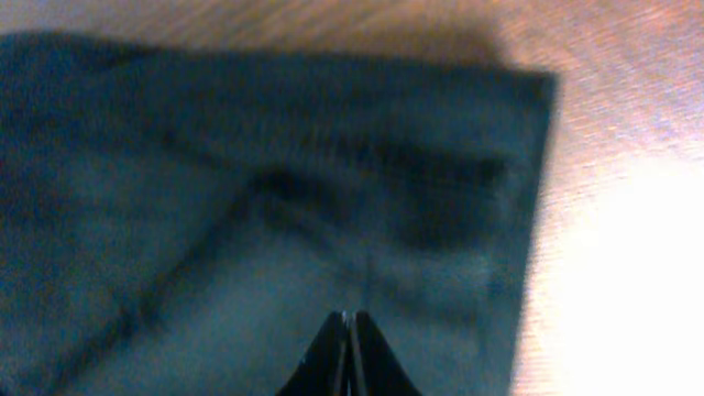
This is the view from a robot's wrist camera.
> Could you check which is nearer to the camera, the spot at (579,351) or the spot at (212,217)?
spot at (579,351)
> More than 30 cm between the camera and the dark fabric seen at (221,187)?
nope
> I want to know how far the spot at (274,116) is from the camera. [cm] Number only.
13.4
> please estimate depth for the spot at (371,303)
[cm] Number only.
13.6
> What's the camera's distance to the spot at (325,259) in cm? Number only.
13.9
